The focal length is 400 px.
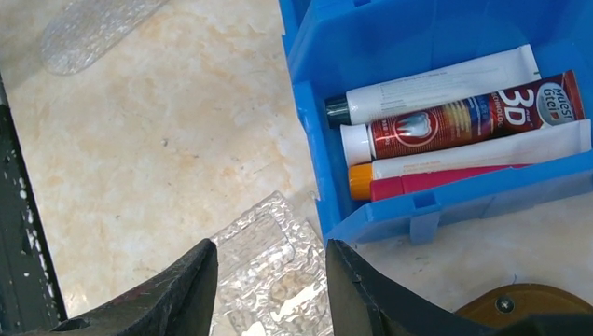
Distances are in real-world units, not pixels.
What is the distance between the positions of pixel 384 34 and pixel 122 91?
30.6cm

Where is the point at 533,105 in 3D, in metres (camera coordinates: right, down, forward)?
(0.172, -0.045, 0.299)

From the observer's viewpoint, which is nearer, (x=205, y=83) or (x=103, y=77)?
(x=205, y=83)

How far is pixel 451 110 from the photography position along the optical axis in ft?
1.006

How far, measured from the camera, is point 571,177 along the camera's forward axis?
0.208 metres

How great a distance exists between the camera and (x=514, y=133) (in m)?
0.301

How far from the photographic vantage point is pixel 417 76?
13.31 inches

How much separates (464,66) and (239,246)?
240mm

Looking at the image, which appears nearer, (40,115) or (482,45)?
(482,45)

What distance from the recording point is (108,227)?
39.7cm

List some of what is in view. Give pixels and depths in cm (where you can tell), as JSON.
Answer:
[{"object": "dark brown oval tray", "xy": [531, 302], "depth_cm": 25.7}, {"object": "clear textured holder", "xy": [275, 292]}]

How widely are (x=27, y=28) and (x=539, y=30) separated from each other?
0.605 m

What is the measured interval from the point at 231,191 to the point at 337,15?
0.181 meters

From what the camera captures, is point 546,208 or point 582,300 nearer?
point 582,300

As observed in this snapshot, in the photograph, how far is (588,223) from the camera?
29.0 centimetres

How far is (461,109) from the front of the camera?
30.5 cm

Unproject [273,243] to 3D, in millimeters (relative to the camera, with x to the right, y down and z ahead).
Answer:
(-20, 64, 342)

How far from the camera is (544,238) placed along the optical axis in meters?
0.293
